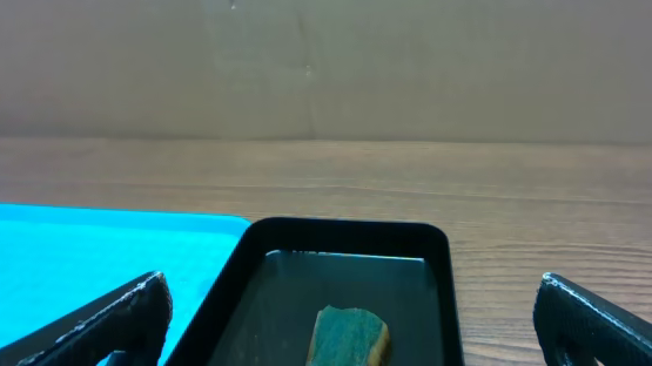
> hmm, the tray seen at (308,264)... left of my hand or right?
Left, no doubt.
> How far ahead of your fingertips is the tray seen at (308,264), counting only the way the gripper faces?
21.9 centimeters in the pointing direction.
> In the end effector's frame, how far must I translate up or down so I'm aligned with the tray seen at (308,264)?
Move the gripper 18.0 centimeters down.
